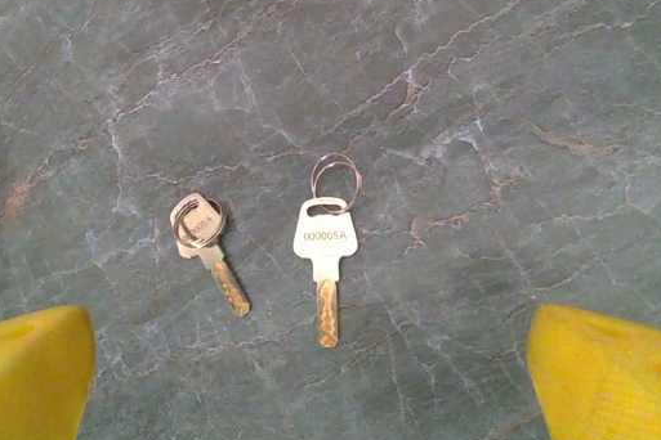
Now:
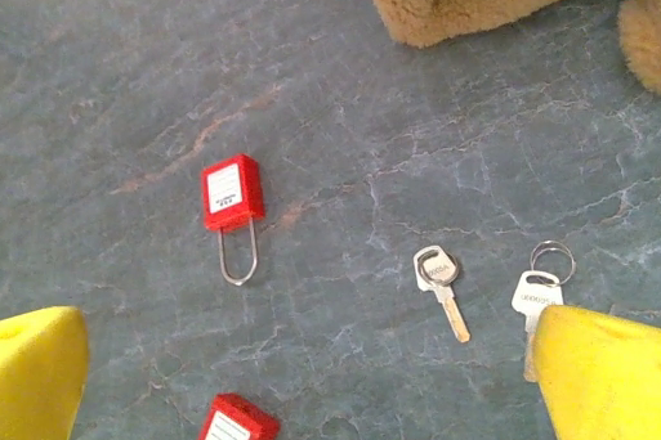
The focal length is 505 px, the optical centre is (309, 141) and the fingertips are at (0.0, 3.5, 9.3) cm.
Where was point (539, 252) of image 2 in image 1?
[319, 172]
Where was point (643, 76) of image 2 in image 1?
out of view
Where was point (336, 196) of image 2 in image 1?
[71, 157]
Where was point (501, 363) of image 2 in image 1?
[292, 331]
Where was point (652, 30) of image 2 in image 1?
out of view
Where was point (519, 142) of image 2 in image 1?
[283, 36]
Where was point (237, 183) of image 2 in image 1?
out of view
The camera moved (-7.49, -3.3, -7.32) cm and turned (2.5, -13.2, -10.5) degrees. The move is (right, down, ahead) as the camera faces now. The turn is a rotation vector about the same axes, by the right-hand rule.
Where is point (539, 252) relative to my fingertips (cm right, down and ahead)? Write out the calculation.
In image 1: (319, 172)
Lens distortion: small
Corrected for the turn = (319, 172) rotated by (-2.5, 13.2, 10.5) degrees = (429, 208)
Disparity in x = 429 - 539 = -110 px
Pixels from centre = 429 - 309 = 120 px
Depth = (focal length * move right - pixels from centre * move ahead) / disparity = (505 * (-7.49) - 120 * (-7.32)) / (-110) = (-3782.45 - (-878.4)) / (-110) = -2904.05 / (-110) = 26.4 cm
Right of the camera = (x - centre x) * depth / focal length = (539 - 309) * 26.4 / 505 = 12.0 cm
Down from the camera = (y - centre y) * depth / focal length = (252 - 141) * 26.4 / 505 = 5.8 cm
From the fingertips = (right, down, depth) - fingertips = (12.0, 5.8, 26.4) - (0.0, 3.5, 9.3) = (12.0, 2.3, 17.1) cm
Between the fingers? no
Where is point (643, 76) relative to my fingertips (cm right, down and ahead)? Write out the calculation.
In image 1: out of view, so can't triangulate
Estimated depth: about 25.5 cm
Right of the camera: about 17.1 cm
Down from the camera: about -3.3 cm
From the fingertips = (right, down, depth) - fingertips = (17.1, -3.3, 25.5) - (0.0, 3.5, 9.3) = (17.1, -6.8, 16.2) cm
Between the fingers? no
